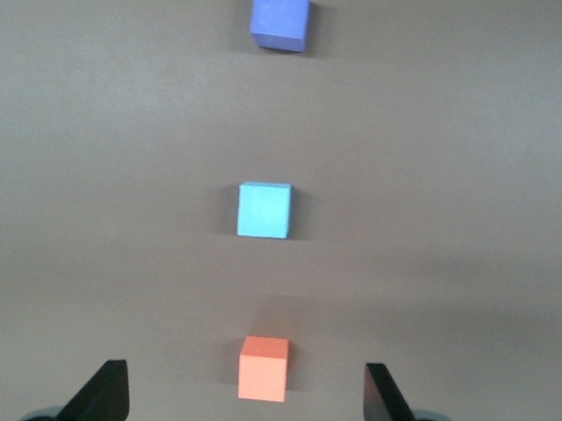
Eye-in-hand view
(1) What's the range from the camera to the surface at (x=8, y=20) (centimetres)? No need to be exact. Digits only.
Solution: 52
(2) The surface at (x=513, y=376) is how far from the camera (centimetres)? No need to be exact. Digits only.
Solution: 55
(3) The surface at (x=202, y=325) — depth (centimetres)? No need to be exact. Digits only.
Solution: 57
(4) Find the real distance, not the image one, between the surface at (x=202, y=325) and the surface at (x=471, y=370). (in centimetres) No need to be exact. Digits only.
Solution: 38
